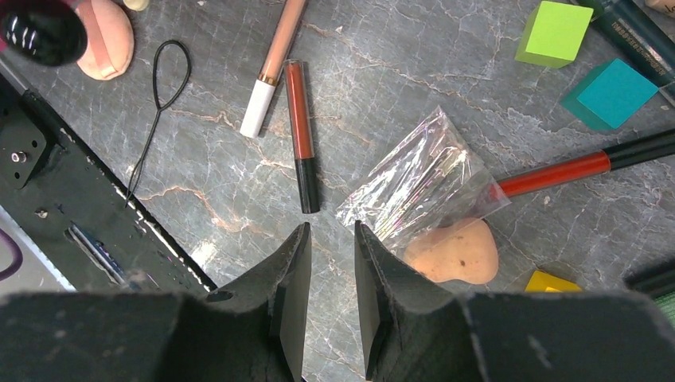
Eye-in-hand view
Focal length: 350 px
Operator: If the picture were reflected across its vertical centre line, is the teal block near column 612, row 91 then to the right or left of the white cap near column 263, row 89?
Options: left | right
Robot: left
Operator: Reading this image like a line of English text, which would you reach first, the white cap near column 263, row 89 or the teal block near column 612, row 91?
Options: the white cap | the teal block
Robot: the white cap
Operator: If you cropped rows off the bottom of the photo one at a time, which of the white cap near column 263, row 89 or the black cap near column 306, row 165 would disappear first?
Options: the white cap | the black cap
Robot: the black cap
Operator: If you convert top-origin pixel y to y-up coordinates using y' = height - y, which has the larger y', the black cap near column 306, row 165 or the teal block near column 612, row 91?
Options: the teal block | the black cap
Robot: the teal block
